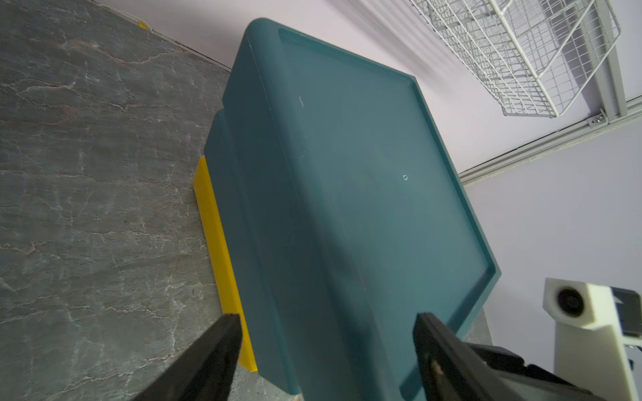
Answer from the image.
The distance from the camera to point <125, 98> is 276 mm.
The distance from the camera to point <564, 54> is 419 mm.
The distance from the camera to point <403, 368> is 108 mm.
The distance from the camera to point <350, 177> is 129 mm.
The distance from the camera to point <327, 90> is 140 mm.
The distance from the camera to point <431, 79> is 464 mm.
